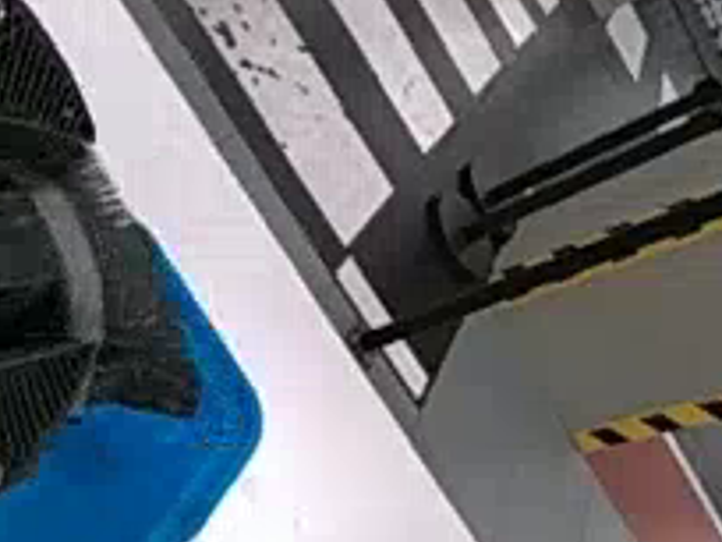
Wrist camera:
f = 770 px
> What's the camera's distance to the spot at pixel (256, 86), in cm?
About 196.5 cm
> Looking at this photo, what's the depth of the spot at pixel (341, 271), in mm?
About 1981 mm
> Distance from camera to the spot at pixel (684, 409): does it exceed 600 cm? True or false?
False
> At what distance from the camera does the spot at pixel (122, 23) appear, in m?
About 0.502 m
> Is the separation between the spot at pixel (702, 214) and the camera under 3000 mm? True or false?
True
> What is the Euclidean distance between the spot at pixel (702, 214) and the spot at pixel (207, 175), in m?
About 1.217 m
